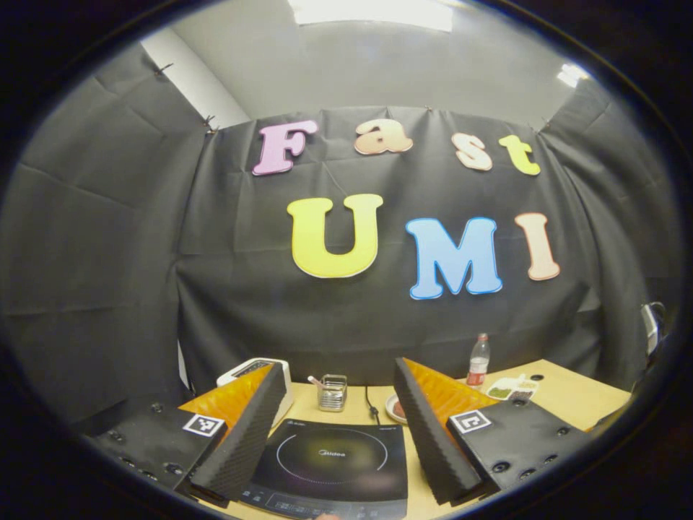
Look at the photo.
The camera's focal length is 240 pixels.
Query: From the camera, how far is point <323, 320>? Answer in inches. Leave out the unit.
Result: 31.0
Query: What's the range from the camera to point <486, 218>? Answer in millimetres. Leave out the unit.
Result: 805
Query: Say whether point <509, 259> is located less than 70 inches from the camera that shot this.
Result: Yes.
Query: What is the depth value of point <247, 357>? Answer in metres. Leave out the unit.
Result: 0.779
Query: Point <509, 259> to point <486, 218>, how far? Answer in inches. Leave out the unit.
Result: 8.3
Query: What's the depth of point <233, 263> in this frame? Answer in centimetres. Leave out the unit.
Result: 83.5
